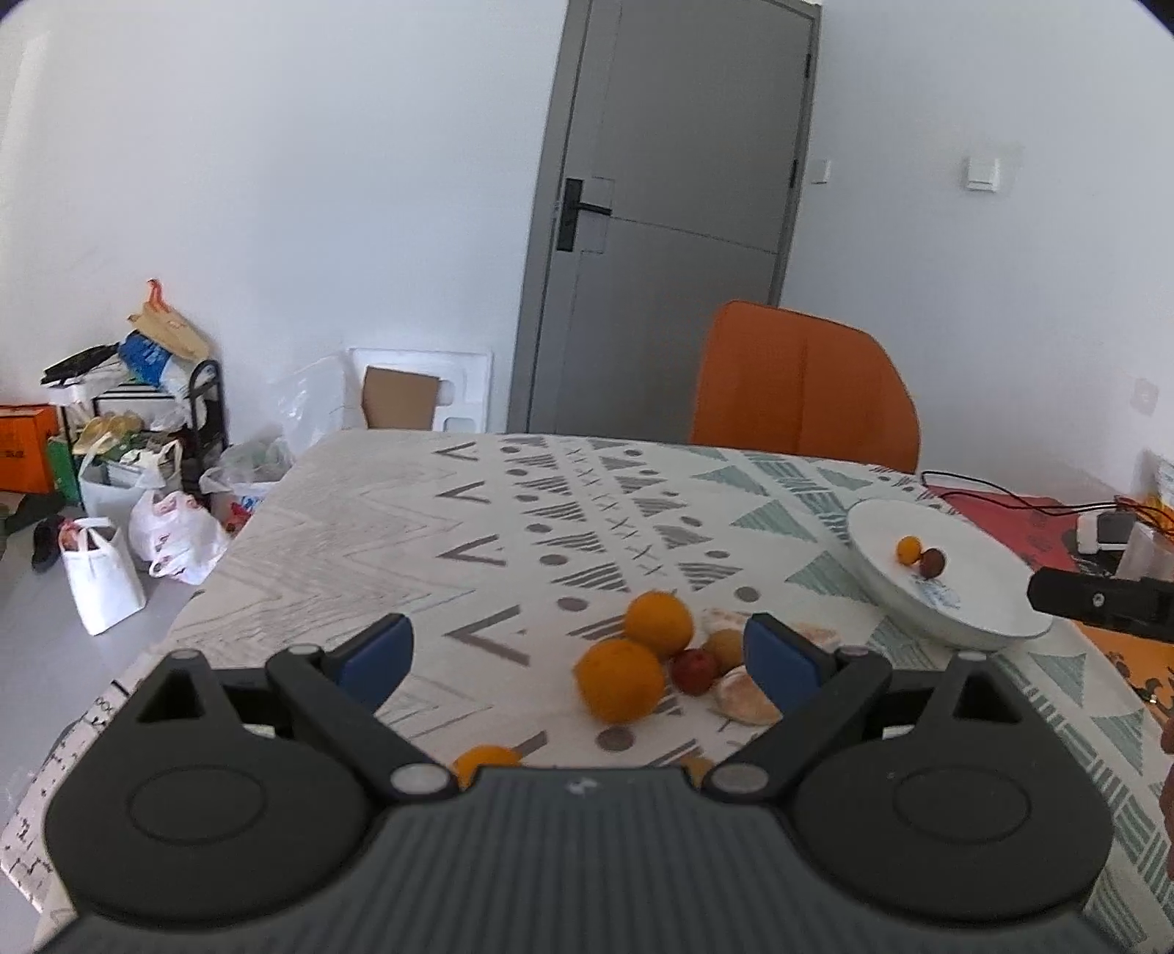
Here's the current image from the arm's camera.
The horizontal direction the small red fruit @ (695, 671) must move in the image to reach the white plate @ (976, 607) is right.
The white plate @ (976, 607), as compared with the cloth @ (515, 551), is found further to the right in the image.
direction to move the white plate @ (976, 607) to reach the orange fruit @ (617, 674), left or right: left
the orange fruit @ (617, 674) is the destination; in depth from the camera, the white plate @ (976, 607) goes closer
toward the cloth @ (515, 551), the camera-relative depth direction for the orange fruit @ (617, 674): farther
